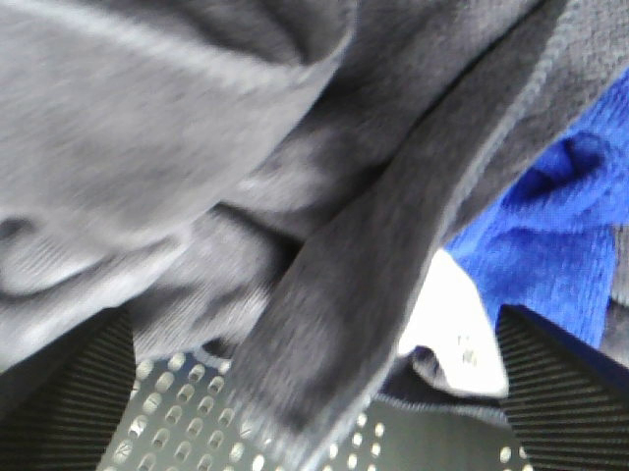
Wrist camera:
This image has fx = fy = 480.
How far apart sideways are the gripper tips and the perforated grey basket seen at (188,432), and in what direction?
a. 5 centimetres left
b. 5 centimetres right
a. 5 centimetres left
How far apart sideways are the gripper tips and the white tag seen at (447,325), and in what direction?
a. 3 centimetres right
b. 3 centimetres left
a. 3 centimetres right
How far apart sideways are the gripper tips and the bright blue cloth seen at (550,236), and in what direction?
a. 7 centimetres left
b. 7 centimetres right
b. 7 centimetres right
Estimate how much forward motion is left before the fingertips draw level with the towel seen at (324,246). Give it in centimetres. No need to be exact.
3 centimetres
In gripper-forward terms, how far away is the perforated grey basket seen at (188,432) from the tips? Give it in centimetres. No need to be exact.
5 centimetres
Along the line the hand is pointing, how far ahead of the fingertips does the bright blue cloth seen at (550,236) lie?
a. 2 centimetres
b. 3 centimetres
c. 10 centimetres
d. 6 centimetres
b. 3 centimetres
